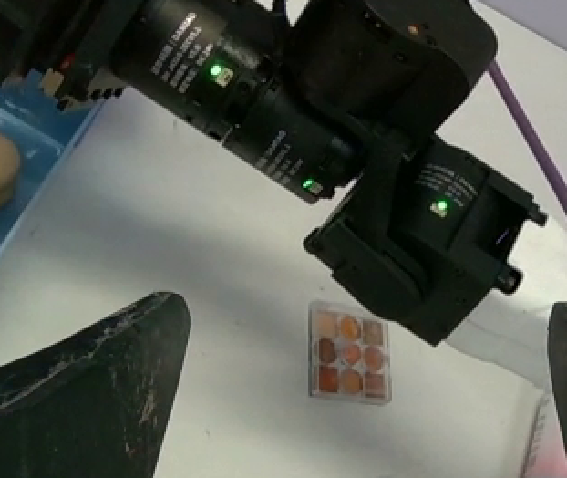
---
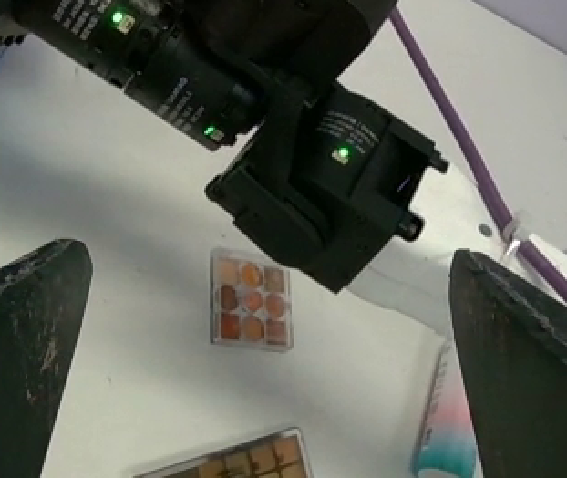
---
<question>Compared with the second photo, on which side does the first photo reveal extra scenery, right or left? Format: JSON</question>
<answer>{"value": "left"}</answer>
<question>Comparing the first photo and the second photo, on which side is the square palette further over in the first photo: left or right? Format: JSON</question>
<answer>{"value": "right"}</answer>
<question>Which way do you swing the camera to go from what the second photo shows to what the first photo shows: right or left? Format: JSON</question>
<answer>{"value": "left"}</answer>
